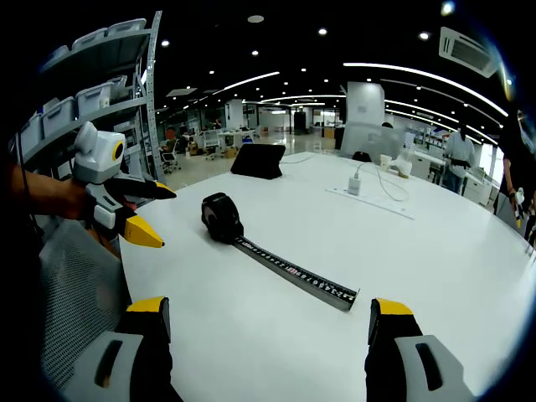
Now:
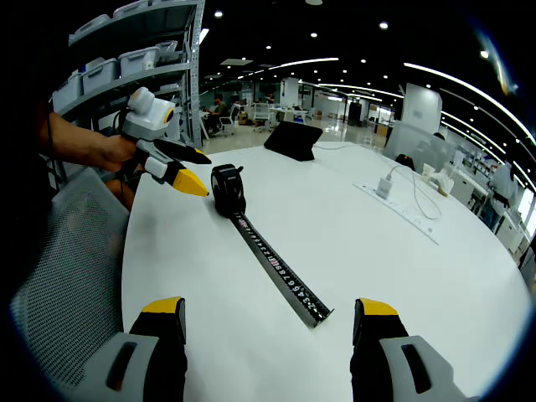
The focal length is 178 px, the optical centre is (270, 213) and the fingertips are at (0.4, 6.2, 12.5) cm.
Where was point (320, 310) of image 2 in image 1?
[348, 294]
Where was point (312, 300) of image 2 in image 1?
[339, 289]
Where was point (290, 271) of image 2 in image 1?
[309, 274]
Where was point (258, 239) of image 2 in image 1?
[268, 256]
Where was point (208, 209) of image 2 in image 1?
[206, 241]
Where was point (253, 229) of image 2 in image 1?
[259, 248]
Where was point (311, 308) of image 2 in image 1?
[341, 295]
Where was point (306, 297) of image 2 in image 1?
[332, 289]
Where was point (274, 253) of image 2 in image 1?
[288, 263]
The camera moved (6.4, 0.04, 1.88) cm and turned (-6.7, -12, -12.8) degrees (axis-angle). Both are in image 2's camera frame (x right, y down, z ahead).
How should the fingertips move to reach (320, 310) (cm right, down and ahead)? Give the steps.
Same point in image 1: (348, 294)
Lens distortion: significant, but it mostly cancels in the depth
Without the rotation = (348, 294) rotated by (6.7, 12, 12.8) degrees = (372, 297)
Disparity in x = 372 - 320 = 52 px
Pixels from centre = 372 - 270 = 102 px
Depth = (focal length · move right - pixels from centre · move ahead) / disparity = (178 · 6.4 - 102 · 1.88) / 52 = (1139.2 - 191.76) / 52 = 947.44 / 52 = 18.2 cm
Right of the camera ≈ 5.9 cm
Down from the camera ≈ 11.5 cm
From the fingertips = (right, down, depth) - fingertips = (5.9, 11.5, 18.2) - (0.4, 6.2, 12.5) = (5.5, 5.3, 5.7) cm
Between the fingers? no
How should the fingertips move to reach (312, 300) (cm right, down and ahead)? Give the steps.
Same point in image 1: (339, 289)
Lens distortion: significant, but it mostly cancels in the depth
Without the rotation = (339, 289) rotated by (6.7, 12, 12.8) degrees = (363, 290)
Disparity in x = 363 - 312 = 51 px
Pixels from centre = 363 - 270 = 93 px
Depth = (focal length · move right - pixels from centre · move ahead) / disparity = (178 · 6.4 - 93 · 1.88) / 51 = (1139.2 - 174.84) / 51 = 964.36 / 51 = 18.9 cm
Right of the camera ≈ 5.0 cm
Down from the camera ≈ 10.3 cm
From the fingertips = (right, down, depth) - fingertips = (5.0, 10.3, 18.9) - (0.4, 6.2, 12.5) = (4.6, 4.1, 6.4) cm
Between the fingers? no
